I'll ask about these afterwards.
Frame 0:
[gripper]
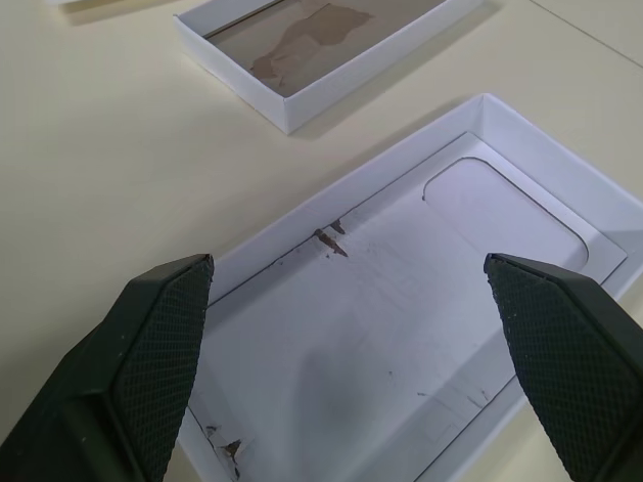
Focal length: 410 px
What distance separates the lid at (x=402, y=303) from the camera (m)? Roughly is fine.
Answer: 0.16
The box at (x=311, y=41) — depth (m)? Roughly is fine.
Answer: 0.23
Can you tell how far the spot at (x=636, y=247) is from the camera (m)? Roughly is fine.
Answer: 0.17
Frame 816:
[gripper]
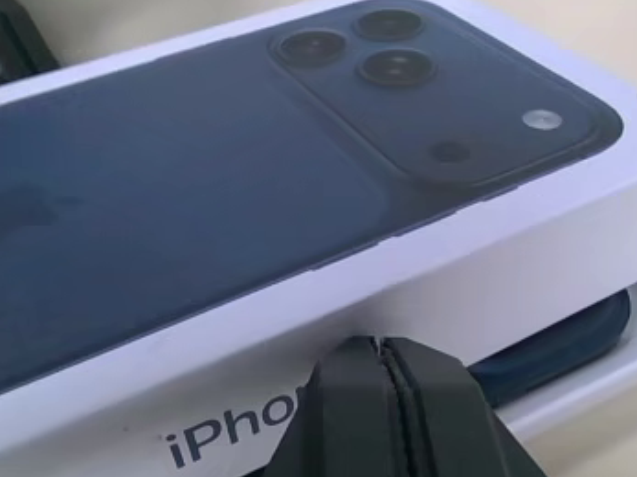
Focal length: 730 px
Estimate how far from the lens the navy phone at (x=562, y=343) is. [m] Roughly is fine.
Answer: 0.12
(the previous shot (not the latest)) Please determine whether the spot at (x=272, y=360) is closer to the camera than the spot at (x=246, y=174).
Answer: yep
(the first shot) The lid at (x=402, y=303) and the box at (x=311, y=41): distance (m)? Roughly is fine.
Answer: 0.16
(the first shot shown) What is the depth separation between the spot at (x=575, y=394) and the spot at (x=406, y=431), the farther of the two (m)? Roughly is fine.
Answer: 0.07
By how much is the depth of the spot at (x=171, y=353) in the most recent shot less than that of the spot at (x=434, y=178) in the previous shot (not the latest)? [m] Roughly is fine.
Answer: 0.10
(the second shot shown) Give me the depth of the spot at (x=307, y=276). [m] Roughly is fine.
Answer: 0.10
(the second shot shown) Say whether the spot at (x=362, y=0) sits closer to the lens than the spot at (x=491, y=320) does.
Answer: nope
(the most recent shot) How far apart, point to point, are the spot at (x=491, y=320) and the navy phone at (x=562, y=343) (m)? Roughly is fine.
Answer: 0.02
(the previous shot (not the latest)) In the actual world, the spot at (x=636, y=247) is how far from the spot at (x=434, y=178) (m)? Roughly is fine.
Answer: 0.09
